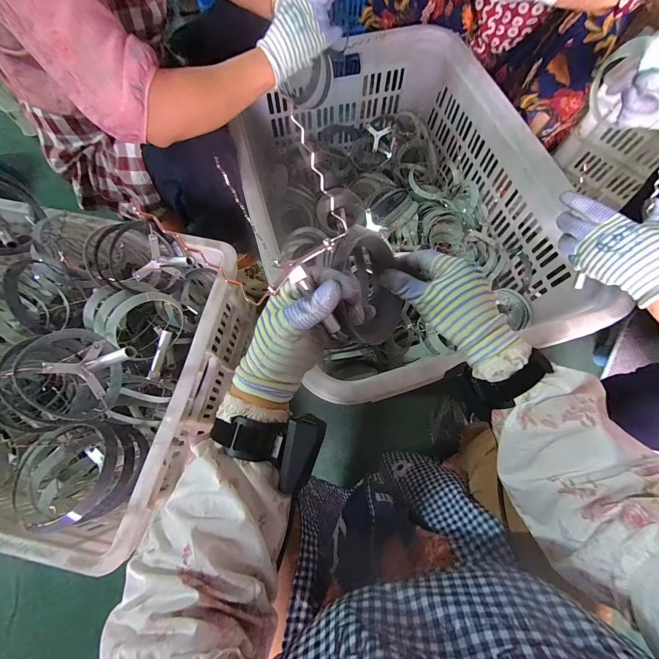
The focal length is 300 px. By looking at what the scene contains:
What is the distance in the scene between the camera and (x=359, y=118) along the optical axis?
0.862m

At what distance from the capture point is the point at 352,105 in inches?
32.79

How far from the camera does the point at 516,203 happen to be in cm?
65.7

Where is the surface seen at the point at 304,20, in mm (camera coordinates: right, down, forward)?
(-39, -476, 461)

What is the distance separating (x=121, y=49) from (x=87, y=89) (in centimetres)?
7.4

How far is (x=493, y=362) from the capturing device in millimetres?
301

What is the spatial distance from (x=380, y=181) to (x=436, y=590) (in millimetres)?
833

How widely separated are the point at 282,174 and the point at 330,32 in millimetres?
286

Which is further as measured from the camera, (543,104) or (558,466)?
(543,104)

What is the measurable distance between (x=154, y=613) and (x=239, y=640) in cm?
6.4

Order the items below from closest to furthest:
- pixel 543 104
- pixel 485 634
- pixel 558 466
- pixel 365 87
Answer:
pixel 485 634
pixel 558 466
pixel 543 104
pixel 365 87

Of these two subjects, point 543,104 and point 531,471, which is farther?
point 543,104

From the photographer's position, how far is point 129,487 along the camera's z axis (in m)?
0.370

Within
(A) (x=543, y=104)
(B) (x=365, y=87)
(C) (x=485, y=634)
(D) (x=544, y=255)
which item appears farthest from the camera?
(B) (x=365, y=87)

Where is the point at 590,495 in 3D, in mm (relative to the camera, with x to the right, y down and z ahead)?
(227, 144, 261)

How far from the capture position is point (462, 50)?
0.710 metres

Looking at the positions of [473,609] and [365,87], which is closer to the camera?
[473,609]

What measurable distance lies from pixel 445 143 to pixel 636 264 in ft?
2.024

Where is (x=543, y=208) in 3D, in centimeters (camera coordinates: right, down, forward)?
(42.6, -24.1, 59.6)

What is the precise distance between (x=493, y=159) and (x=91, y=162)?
870 mm

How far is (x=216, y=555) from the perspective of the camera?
0.779 feet

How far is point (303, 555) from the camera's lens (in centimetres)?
35.4

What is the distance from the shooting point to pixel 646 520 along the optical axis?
0.228m
